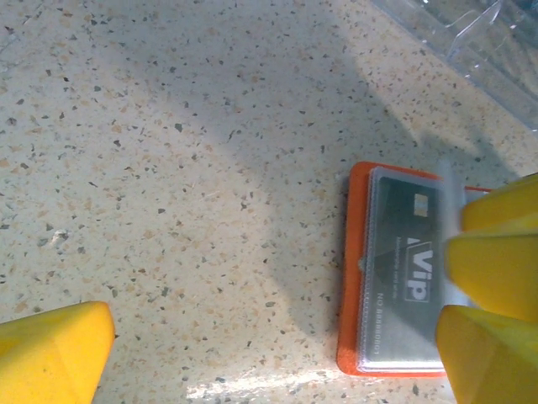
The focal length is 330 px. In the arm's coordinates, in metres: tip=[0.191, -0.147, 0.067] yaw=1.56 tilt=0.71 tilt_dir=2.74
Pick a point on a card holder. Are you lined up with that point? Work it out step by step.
Card holder: at (353, 278)
Spot straight below the gripper: (234, 298)
Offset right in the picture ≈ 0.057 m
Offset up in the picture ≈ 0.010 m
Picture right, in the arm's axes = (cos(yaw), sin(yaw)) = (cos(1.56), sin(1.56)) = (0.011, 1.000)
Picture up, in the arm's axes = (-sin(yaw), cos(yaw)) = (-1.000, 0.011)
Move = offset right × picture right + offset up × picture up = 0.057 × (0.011, 1.000) + 0.010 × (-1.000, 0.011) = (-0.009, 0.057) m
Target = tip + move = (0.191, -0.147) + (-0.009, 0.057) = (0.182, -0.090) m
Distance to move = √((-0.009)² + 0.057²) = 0.058 m
Lined up (within 0.02 m)? 0.058 ≥ 0.02, so no
